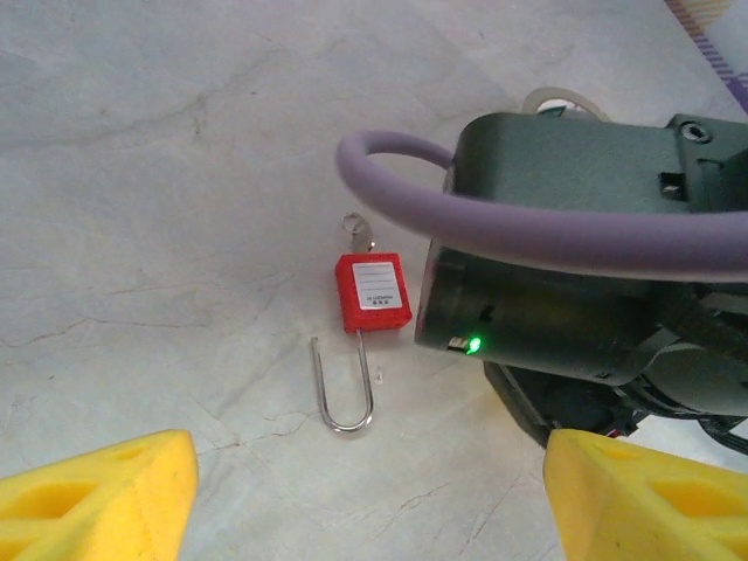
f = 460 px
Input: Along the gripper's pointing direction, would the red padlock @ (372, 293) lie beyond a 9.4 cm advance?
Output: yes
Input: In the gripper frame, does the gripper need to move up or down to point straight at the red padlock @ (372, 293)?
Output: For pointing at the red padlock @ (372, 293), the required vertical shift in the gripper's own frame is down.
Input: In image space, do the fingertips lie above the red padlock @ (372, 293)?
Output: No.
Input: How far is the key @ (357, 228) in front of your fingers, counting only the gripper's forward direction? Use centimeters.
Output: Projected onto the approach axis, the distance from the fingertips to the key @ (357, 228) comes to 23.2 cm.
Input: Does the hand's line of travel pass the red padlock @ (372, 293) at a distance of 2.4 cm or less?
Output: no
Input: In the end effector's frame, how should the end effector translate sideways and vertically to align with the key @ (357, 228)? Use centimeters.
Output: In the end effector's frame, pointing the fingers straight at the key @ (357, 228) calls for a shift of 0.7 cm to the left and 3.3 cm down.
